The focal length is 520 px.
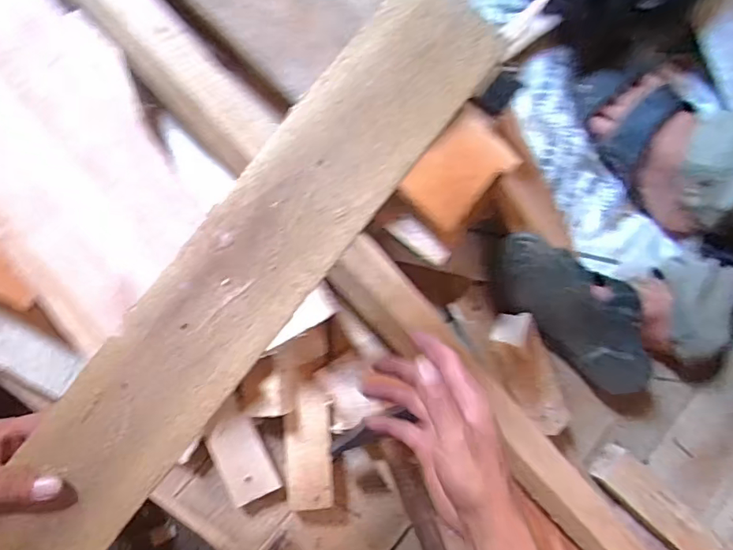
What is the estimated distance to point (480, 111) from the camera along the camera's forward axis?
60.6 centimetres

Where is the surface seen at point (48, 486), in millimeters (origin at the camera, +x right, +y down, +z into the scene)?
(-204, 136, 295)

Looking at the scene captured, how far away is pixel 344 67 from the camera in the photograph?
36.8 cm

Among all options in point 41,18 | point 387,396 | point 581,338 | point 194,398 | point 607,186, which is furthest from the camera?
point 607,186

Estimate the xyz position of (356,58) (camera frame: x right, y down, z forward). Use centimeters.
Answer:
(-1.0, -14.4, 36.9)

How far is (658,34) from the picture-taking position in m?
0.758

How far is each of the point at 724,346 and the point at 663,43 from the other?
1.352 ft

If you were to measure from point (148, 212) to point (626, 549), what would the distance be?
2.285ft

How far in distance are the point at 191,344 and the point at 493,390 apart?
438mm

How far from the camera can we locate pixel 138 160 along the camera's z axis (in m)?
0.492

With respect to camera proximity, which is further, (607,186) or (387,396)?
(607,186)

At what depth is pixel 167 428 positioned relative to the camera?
0.323m

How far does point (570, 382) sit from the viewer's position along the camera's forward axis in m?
0.715

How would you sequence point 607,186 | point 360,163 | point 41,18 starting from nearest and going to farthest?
1. point 360,163
2. point 41,18
3. point 607,186

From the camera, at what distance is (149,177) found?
1.617 feet

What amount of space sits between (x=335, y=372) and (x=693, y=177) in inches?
18.93

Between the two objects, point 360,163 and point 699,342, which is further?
point 699,342

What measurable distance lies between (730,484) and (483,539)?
0.654 metres

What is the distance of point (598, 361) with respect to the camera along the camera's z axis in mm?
708

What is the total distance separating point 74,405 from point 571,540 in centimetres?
62.7

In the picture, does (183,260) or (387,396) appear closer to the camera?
(183,260)

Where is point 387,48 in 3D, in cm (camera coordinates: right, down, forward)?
(1.1, -15.0, 37.1)

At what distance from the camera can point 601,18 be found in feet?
2.326
